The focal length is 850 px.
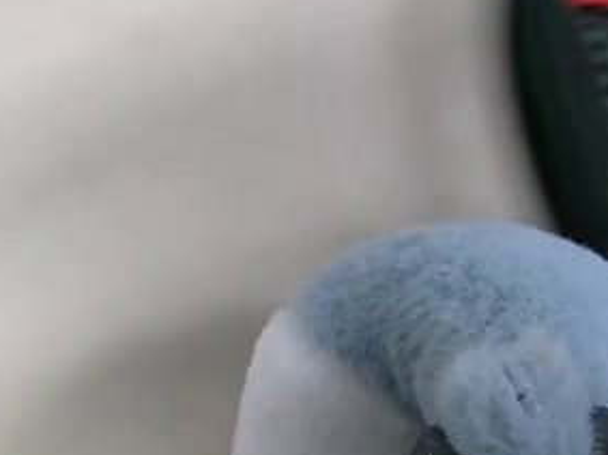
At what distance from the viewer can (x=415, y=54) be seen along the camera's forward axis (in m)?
0.181

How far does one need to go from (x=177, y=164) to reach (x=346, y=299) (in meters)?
0.085

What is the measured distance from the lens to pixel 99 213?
179mm

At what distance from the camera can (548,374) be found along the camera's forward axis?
0.077 metres

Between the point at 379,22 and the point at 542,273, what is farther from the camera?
the point at 379,22

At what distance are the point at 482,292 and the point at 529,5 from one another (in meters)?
0.107

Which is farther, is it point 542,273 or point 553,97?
point 553,97

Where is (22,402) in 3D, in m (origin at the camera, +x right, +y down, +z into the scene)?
(-0.053, 0.034, 0.166)

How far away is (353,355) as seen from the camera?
0.099m

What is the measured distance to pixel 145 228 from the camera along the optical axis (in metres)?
0.176

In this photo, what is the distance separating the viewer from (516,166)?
6.62 inches

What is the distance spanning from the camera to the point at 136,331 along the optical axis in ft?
0.548

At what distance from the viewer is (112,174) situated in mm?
181

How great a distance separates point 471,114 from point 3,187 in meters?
0.097

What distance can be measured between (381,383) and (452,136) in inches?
3.51

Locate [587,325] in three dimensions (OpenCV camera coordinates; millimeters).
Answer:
(31, 11, 90)

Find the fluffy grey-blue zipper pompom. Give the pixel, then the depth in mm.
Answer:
(456, 398), 76 mm
